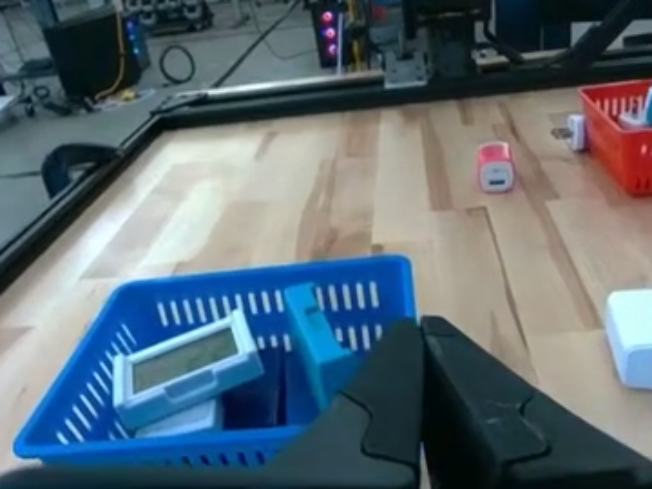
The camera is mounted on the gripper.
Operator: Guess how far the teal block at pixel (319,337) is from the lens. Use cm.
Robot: 25.5 cm.
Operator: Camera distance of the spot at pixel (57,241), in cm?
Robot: 50.8 cm.
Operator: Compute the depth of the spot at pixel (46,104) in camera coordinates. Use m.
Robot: 4.007 m.
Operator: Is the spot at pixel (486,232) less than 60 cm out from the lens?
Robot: Yes.
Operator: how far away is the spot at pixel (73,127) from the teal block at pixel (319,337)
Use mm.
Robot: 3855 mm.
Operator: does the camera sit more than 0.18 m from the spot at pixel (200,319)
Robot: Yes.
